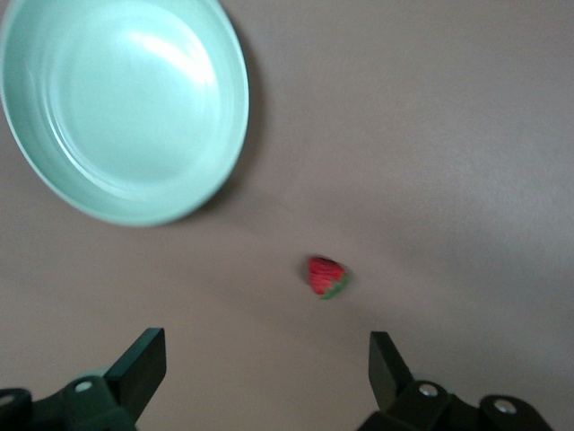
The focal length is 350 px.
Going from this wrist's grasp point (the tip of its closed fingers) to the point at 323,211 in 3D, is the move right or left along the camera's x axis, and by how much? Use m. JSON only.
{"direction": "right", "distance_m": 0.038}

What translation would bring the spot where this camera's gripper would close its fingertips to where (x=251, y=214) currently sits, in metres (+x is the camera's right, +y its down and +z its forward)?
(-0.022, -0.067, 0.135)

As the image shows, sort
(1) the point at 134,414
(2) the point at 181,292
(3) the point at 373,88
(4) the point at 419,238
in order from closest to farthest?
1. (1) the point at 134,414
2. (3) the point at 373,88
3. (4) the point at 419,238
4. (2) the point at 181,292

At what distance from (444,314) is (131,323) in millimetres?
295

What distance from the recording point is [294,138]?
0.280 meters

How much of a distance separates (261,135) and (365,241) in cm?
12.4

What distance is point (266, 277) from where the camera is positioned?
0.313 m

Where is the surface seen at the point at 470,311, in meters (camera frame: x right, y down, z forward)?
(0.158, 0.080, 0.302)

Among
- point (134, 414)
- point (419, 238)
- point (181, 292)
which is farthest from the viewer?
point (181, 292)

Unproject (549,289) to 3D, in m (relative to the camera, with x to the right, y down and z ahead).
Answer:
(0.219, 0.059, 0.290)

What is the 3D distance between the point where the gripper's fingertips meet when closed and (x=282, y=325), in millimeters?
163

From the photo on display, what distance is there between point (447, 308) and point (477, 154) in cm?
13.3

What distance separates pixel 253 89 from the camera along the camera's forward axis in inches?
10.76

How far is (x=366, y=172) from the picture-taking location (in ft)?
0.923

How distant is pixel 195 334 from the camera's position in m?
0.335

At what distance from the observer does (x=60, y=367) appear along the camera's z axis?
36.3 cm

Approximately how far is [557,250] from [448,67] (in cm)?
17.2

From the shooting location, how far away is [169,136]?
0.285 metres

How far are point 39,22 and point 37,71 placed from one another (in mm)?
36

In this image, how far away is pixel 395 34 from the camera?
254 mm

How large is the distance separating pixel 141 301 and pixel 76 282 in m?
0.067

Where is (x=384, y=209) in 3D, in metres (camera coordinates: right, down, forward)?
(0.078, -0.008, 0.287)

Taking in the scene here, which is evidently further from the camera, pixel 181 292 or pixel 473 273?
pixel 181 292

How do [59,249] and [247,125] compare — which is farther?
[59,249]

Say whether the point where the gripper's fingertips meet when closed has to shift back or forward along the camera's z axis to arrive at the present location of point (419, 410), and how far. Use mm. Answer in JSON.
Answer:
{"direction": "back", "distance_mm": 69}

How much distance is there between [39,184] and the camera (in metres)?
0.313

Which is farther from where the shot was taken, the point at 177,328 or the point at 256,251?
the point at 177,328
